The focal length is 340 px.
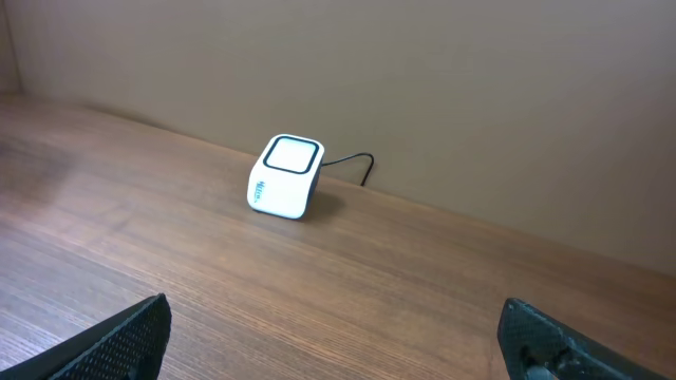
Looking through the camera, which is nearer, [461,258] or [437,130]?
[461,258]

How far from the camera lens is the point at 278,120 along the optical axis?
67.2 centimetres

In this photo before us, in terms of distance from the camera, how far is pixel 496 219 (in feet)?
1.985

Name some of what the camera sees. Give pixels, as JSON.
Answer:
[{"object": "thin black cable", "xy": [372, 164]}]

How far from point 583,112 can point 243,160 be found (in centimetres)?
57.6

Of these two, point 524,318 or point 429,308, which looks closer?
point 524,318

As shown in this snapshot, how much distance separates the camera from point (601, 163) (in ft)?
1.712

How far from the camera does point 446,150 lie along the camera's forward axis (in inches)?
23.23

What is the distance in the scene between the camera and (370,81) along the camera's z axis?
587 mm

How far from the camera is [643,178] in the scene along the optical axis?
51.2 centimetres

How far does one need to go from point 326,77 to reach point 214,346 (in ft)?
1.536

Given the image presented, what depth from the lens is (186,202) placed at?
49.8cm

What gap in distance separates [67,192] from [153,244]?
178 mm

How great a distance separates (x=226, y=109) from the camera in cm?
69.8

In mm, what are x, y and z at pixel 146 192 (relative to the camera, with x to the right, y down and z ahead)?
(-277, 5, 500)

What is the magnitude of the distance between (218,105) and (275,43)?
0.596 feet

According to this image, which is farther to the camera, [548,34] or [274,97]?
[274,97]

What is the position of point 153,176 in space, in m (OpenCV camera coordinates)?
(-0.291, -0.020, 0.548)
